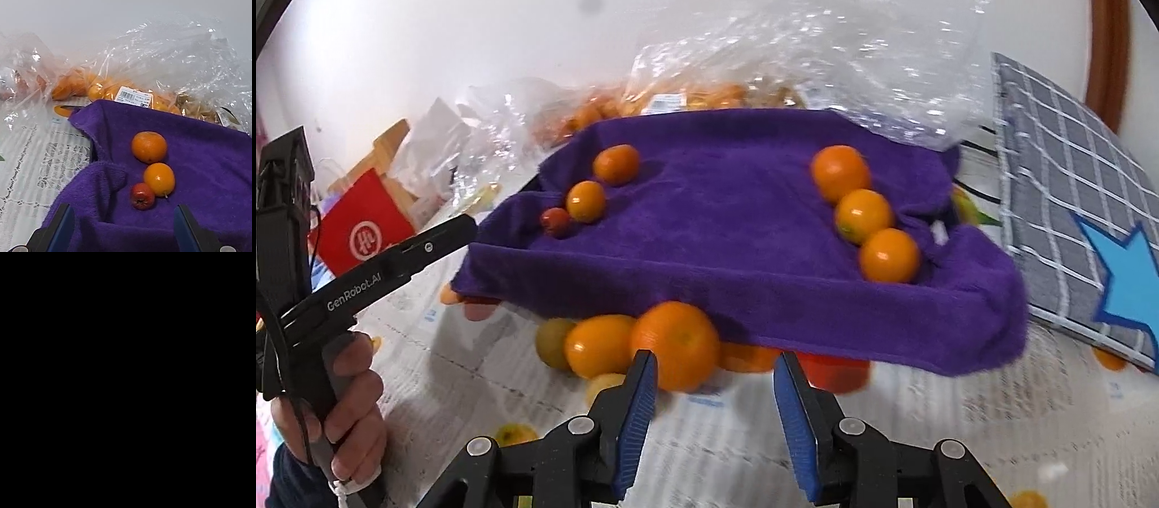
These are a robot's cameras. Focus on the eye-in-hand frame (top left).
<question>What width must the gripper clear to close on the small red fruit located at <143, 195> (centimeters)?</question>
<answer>2.3 centimeters</answer>
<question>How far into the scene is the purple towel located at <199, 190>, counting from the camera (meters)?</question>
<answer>0.242 meters</answer>
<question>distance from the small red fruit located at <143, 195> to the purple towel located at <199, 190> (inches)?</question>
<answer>3.4 inches</answer>
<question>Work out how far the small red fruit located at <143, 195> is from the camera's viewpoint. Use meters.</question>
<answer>0.192 meters</answer>
